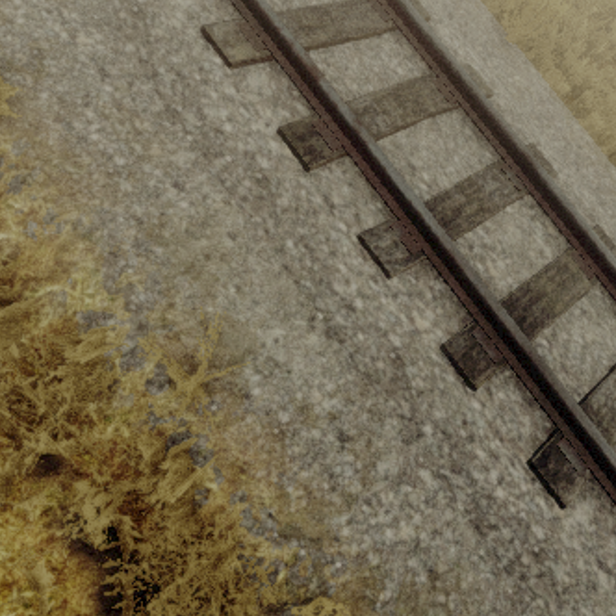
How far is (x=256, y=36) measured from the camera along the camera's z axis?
187 inches

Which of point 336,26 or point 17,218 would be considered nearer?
point 17,218

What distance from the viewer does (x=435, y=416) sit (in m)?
3.97

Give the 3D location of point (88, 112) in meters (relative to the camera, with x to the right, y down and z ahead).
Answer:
(-1.46, -1.30, 4.08)

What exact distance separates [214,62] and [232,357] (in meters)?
2.30

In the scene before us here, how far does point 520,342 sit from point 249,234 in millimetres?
2062

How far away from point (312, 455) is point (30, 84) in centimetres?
303

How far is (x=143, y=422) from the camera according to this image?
3599 millimetres

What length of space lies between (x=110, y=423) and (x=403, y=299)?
213 centimetres

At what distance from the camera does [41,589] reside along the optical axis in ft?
10.1

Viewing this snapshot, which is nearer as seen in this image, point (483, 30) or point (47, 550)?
point (47, 550)

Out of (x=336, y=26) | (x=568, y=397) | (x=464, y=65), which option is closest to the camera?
(x=568, y=397)

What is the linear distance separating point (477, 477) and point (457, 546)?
1.53 feet

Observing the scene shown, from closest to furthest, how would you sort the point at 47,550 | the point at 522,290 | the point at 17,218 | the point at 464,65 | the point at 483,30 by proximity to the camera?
the point at 47,550, the point at 17,218, the point at 522,290, the point at 464,65, the point at 483,30

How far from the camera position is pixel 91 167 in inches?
154

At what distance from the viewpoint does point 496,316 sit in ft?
13.9

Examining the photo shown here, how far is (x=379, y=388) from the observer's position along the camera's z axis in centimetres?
399

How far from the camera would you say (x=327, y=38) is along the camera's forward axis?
5.12 m

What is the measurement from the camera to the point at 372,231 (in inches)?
171

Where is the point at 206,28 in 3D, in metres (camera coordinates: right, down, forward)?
(-0.75, -2.08, 4.58)

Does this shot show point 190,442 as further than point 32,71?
No

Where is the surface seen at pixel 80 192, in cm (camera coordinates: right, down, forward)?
(-143, -72, 384)

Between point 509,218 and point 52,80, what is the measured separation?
12.1 ft
